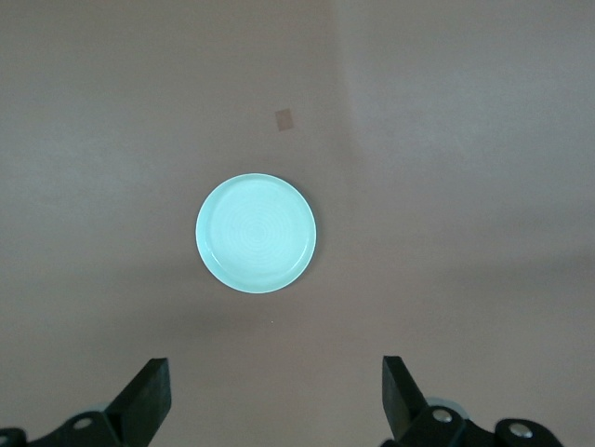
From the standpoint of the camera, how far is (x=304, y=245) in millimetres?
564

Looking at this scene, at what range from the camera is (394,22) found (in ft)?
1.718

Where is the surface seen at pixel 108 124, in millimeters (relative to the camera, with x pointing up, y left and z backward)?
(159, 297, -552)

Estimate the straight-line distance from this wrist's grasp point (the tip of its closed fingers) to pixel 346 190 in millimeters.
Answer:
416

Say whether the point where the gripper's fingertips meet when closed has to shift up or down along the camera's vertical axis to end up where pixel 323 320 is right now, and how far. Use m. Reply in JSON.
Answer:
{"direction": "down", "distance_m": 0.088}

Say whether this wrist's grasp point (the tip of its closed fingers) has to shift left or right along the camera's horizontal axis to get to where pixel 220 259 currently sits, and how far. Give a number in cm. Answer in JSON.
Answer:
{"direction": "left", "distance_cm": 11.6}

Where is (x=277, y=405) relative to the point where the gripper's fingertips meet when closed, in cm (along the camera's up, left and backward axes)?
(-23.6, 2.8, -43.7)

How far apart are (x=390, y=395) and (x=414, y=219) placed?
1.478 feet

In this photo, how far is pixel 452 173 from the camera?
21.52 inches

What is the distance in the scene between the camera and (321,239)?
566 millimetres

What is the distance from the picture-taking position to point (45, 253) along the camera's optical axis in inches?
22.83

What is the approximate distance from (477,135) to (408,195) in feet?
0.441

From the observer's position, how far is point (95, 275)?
582 mm

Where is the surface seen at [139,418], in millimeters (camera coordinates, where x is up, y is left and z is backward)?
(-66, 55, -123)

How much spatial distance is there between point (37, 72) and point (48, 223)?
0.231 m

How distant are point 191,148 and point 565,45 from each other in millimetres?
572

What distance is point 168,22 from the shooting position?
53.2 centimetres

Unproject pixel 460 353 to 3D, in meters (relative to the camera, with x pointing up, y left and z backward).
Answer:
(-0.204, -0.260, -0.582)

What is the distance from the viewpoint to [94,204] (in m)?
0.568

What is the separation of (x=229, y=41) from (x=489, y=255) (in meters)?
0.514

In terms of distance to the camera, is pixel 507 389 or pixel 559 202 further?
pixel 507 389

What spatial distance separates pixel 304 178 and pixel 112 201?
12.06 inches

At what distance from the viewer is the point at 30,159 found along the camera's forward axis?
22.12 inches

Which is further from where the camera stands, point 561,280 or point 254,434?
point 254,434
